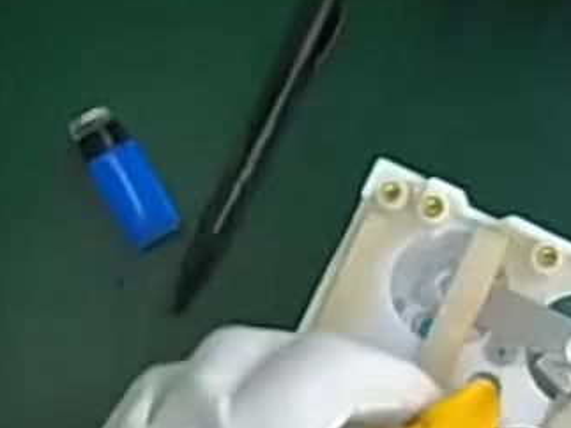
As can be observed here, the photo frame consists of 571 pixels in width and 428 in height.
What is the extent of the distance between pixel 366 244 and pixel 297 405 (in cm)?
7.6

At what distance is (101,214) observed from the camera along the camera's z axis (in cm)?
49.8

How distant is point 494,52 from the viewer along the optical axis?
0.52m

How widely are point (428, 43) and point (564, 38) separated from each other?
0.06 metres

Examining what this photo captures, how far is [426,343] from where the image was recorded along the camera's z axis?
33.6 cm

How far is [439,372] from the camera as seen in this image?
335 mm

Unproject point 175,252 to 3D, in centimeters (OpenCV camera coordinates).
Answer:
(-4.4, 1.6, 50.4)

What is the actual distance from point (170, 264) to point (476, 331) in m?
0.20

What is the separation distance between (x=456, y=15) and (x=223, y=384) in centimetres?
27.9

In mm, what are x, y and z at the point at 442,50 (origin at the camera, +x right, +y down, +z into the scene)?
(67, -69, 523)

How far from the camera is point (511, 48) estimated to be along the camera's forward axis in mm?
520

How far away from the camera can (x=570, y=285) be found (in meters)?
0.34

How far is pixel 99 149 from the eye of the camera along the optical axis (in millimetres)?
500

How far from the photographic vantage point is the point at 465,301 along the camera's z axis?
33.7 centimetres

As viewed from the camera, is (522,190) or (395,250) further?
(522,190)

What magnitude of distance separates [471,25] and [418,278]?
8.03 inches

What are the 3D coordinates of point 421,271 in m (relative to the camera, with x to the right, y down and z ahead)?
(0.038, 0.016, 0.344)

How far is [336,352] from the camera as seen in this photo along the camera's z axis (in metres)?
0.29

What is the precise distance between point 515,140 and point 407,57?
0.06 m
